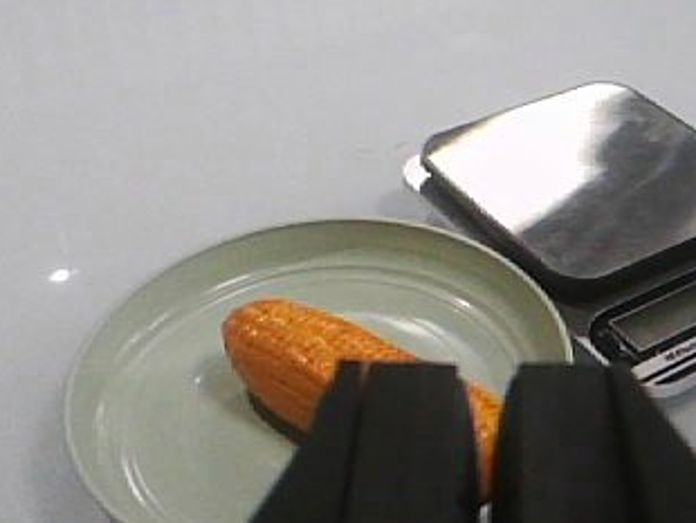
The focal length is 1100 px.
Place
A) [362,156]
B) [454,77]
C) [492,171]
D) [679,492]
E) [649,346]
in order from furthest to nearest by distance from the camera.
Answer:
1. [454,77]
2. [362,156]
3. [492,171]
4. [649,346]
5. [679,492]

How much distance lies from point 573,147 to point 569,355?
14.6cm

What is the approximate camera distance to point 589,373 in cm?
11.0

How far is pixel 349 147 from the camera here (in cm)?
63.5

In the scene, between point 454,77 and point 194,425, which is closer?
point 194,425

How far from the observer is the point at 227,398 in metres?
0.47

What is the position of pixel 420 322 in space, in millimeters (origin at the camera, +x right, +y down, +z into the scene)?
(33, 27, 496)

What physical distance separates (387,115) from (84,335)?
0.764 ft

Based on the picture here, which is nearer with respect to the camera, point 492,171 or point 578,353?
point 578,353

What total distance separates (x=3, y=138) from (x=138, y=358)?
0.809ft

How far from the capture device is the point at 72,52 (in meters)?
0.75

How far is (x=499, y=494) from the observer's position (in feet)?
0.32

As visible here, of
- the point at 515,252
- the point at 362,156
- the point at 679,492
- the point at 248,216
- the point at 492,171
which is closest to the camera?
the point at 679,492

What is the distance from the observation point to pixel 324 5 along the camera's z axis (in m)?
0.79

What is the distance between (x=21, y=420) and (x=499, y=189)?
22.9cm

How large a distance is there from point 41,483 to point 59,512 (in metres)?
0.02

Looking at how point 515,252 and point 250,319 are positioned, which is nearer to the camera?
point 250,319

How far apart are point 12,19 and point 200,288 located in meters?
0.38

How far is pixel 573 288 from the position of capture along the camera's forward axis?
468mm

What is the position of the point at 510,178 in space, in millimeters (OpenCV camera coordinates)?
(79, -40, 529)

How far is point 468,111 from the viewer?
2.165ft

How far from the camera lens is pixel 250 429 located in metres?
0.45

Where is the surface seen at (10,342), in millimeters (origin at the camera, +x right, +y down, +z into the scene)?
(-148, 35, 520)
